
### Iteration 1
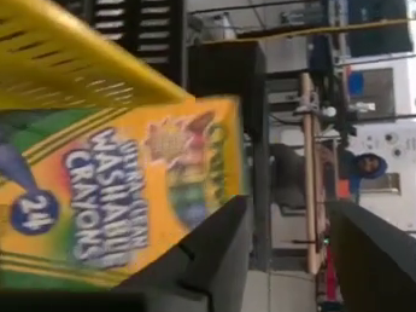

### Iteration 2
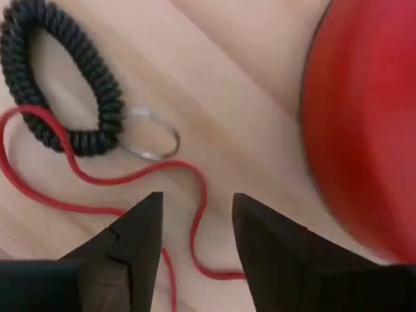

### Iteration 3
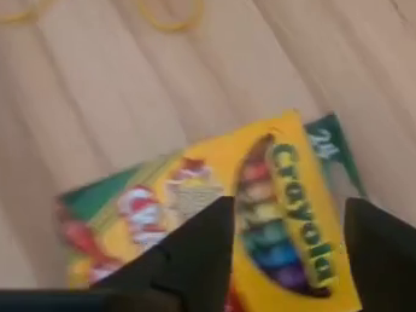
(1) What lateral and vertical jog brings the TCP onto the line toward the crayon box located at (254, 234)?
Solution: 13 mm left / 19 mm down.
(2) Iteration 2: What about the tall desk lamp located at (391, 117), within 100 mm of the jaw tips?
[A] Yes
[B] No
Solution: [A]
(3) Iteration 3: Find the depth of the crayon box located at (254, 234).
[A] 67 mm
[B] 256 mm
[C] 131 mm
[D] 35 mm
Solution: [C]
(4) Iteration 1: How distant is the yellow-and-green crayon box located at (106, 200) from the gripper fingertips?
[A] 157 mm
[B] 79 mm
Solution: [B]
